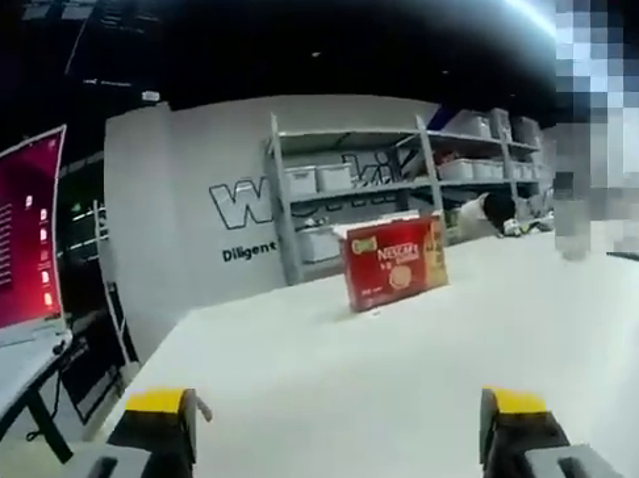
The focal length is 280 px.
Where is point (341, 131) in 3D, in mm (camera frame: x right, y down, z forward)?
(175, -956, 2343)

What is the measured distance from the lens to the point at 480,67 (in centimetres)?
245.1

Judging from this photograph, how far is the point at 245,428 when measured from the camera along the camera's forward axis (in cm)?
22.4

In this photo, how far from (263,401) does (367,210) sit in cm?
283.1

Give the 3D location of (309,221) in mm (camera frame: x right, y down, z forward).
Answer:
(-82, -145, 2264)

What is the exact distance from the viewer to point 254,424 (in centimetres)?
23.0

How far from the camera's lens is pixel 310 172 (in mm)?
2275

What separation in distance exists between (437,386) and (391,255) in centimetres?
35.1

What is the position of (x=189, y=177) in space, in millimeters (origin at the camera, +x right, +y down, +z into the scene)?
(-1268, -613, 2467)

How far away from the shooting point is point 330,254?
7.467 feet

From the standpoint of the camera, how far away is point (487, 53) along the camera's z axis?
213.9 centimetres

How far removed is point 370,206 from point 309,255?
1.10 meters

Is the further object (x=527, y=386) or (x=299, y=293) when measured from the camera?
(x=299, y=293)

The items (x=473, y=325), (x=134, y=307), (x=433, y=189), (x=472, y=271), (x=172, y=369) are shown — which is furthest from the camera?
(x=433, y=189)

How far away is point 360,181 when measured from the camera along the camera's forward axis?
3013 mm

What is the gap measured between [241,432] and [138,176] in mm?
2585

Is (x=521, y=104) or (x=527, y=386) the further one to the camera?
(x=521, y=104)

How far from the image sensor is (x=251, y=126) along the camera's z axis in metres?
2.68

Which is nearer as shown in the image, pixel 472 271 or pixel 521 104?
pixel 472 271

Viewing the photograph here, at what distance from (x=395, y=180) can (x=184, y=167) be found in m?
2.29

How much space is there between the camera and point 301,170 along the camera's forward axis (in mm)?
2244

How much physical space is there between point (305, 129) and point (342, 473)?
9.956ft

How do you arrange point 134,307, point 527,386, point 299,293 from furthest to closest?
point 134,307 > point 299,293 > point 527,386
